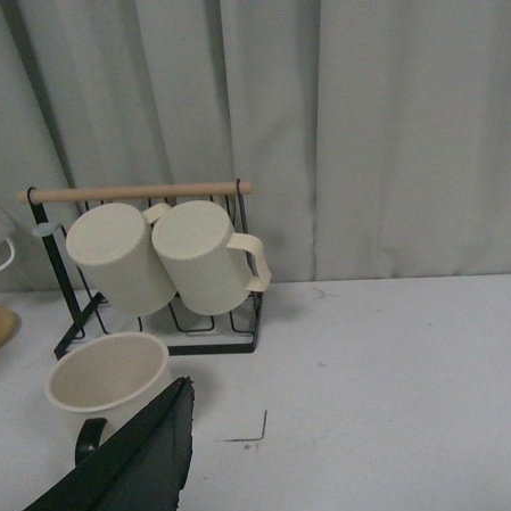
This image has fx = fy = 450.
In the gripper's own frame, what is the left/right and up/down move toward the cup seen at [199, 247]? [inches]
Move the gripper 4.8 inches left and 4.4 inches down.

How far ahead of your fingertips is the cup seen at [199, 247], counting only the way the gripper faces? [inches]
Looks like 11.6 inches.

